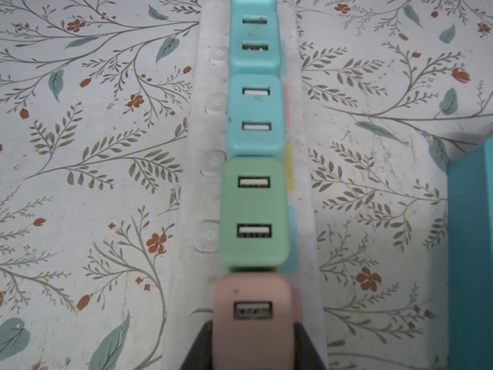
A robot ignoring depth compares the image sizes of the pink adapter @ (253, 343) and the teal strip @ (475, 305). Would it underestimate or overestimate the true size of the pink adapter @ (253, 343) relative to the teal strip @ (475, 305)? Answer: overestimate
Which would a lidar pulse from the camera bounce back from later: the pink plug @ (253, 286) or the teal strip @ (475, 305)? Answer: the teal strip
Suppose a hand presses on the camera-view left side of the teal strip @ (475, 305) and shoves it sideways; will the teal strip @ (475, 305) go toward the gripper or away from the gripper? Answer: away from the gripper
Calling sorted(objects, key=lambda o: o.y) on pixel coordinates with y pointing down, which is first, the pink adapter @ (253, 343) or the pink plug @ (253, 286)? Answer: the pink plug
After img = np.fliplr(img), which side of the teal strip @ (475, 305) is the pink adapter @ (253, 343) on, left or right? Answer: right
